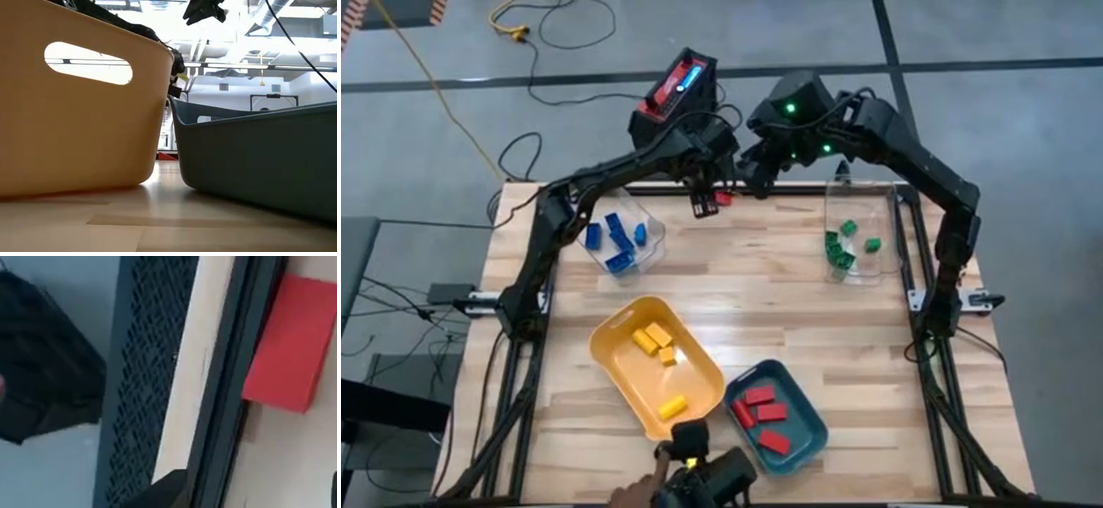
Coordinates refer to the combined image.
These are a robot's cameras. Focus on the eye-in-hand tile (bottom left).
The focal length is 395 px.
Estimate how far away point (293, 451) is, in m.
0.204
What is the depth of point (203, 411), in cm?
19.9
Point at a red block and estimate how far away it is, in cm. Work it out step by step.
Location: (293, 342)
Edge pixels: (274, 407), (311, 278)
Size in the image = √((311 − 274)² + (407 − 278)²) = 134 px
Actual size ≈ 6.4 cm
Distance from the camera = focal length × actual size ÷ size in the image = 395 × 6.4 ÷ 134 = 18.9 cm
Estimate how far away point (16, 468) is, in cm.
142.7
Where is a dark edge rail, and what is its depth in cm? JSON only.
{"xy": [231, 379], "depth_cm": 19.3}
